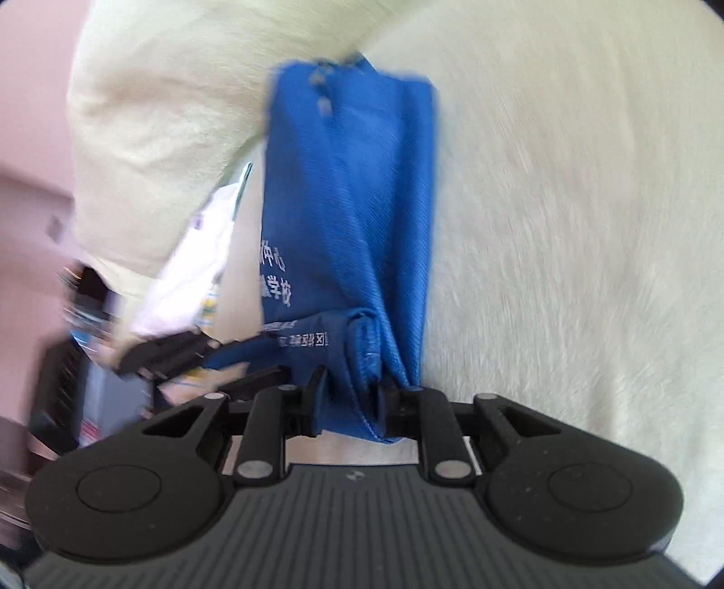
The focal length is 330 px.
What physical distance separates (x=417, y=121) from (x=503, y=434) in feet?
0.598

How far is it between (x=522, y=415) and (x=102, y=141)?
0.855 metres

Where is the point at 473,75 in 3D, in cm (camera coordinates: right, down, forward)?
(7.7, -13.9, 17.3)

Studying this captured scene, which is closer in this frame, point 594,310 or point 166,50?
point 594,310

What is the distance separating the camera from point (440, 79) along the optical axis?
198 millimetres

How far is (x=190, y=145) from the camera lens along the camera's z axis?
58.3 centimetres

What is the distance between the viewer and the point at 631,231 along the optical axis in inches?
3.56

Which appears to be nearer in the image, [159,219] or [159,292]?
[159,292]

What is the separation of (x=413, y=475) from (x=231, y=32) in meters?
0.523

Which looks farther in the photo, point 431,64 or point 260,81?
point 260,81

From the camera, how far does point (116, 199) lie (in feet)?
2.412

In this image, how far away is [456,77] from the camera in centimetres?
18.6

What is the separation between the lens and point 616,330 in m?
0.092

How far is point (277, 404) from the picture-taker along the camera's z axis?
0.082 metres

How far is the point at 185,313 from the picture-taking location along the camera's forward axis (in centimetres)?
48.2

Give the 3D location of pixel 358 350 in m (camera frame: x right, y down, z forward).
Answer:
(0.002, 0.021, 0.123)

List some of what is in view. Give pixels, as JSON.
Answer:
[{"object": "bag", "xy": [353, 181]}]

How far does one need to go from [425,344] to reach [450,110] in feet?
0.469
